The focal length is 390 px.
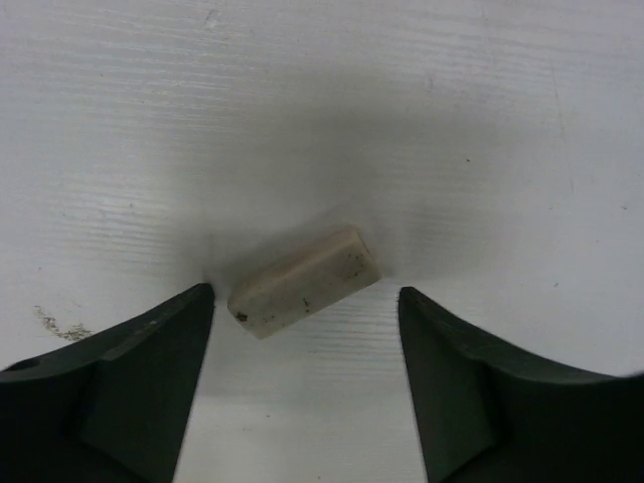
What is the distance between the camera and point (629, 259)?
0.16 meters

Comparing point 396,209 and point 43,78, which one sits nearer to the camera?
point 43,78

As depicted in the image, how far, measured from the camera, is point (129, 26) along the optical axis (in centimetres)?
10.6

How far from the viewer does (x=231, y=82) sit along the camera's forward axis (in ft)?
0.38

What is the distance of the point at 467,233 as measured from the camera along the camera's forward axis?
0.482 feet

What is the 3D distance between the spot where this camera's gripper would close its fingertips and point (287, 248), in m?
0.02

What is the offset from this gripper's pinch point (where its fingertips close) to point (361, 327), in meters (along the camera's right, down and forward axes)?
(0.024, 0.016, 0.014)

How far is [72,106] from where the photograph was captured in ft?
0.37

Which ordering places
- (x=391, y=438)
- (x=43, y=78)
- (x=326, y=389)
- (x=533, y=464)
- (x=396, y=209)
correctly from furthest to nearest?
(x=391, y=438)
(x=326, y=389)
(x=396, y=209)
(x=43, y=78)
(x=533, y=464)

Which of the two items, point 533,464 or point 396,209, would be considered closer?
point 533,464

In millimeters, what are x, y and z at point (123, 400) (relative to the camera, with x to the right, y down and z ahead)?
(-42, 33, 84)

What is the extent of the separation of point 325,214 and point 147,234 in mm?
62

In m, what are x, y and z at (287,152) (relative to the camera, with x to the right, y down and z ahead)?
(-0.010, -0.030, 0.126)

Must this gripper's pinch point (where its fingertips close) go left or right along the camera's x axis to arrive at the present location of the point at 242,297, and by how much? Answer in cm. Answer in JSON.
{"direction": "left", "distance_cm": 2.2}

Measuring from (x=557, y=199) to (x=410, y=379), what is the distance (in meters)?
0.09

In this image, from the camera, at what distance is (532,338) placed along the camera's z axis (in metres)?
0.18

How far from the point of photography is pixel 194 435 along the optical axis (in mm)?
184

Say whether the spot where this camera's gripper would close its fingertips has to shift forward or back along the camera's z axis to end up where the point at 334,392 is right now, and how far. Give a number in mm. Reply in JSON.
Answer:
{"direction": "forward", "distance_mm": 30}

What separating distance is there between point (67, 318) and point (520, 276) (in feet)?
0.58

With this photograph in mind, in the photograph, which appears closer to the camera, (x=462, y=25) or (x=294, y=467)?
(x=462, y=25)

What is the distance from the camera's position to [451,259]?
15.2 cm

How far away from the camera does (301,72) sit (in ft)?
0.38

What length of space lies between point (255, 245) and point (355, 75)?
6.5 centimetres

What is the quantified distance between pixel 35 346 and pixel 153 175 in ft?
0.29

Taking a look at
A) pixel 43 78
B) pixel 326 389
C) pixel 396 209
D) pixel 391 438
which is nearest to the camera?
pixel 43 78

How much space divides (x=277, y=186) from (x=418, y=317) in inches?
2.42

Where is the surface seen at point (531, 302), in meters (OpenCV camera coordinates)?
(0.091, 0.023, 0.166)
